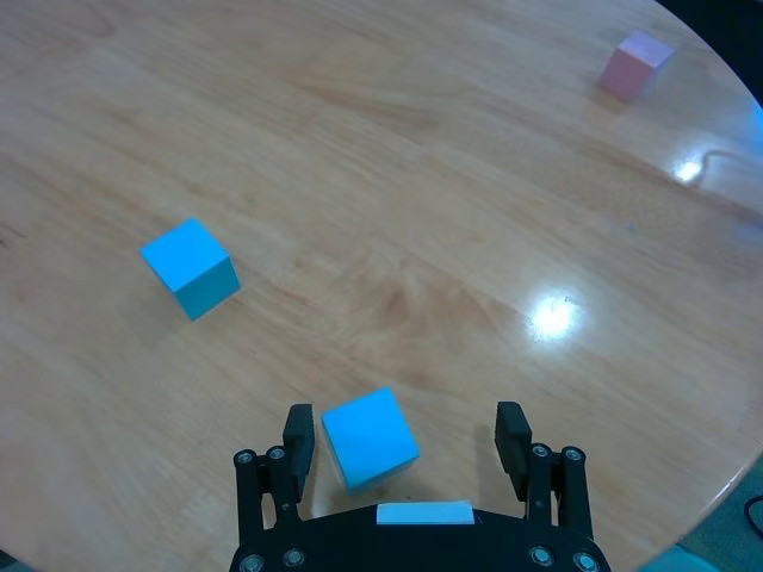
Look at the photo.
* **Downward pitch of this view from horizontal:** 60°
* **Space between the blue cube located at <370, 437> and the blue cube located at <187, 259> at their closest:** 3.3 inches
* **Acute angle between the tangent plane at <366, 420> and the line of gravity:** 89°
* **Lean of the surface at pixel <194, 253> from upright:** 89°
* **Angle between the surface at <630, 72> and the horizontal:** 88°
